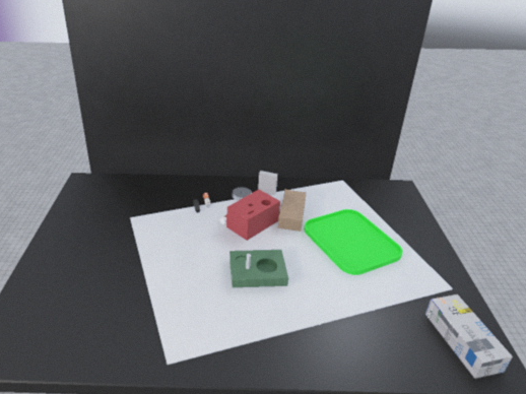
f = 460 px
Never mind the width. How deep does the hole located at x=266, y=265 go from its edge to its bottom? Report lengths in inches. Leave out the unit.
0.5
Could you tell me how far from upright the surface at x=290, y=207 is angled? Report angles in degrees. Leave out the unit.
90
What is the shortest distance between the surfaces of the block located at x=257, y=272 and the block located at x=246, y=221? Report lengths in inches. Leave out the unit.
2.0
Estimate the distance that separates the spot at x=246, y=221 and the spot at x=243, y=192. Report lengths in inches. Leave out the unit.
6.6
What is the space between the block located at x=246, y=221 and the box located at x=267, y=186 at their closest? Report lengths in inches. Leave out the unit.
2.7
